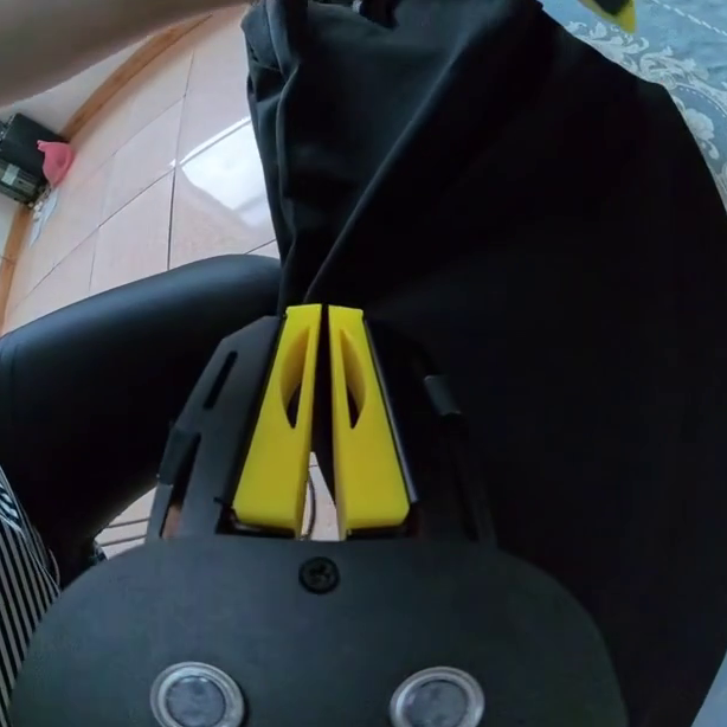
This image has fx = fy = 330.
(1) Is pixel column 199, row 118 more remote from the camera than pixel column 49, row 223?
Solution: nope
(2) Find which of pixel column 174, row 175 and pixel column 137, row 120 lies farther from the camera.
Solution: pixel column 137, row 120
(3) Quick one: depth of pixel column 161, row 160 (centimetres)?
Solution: 170 cm
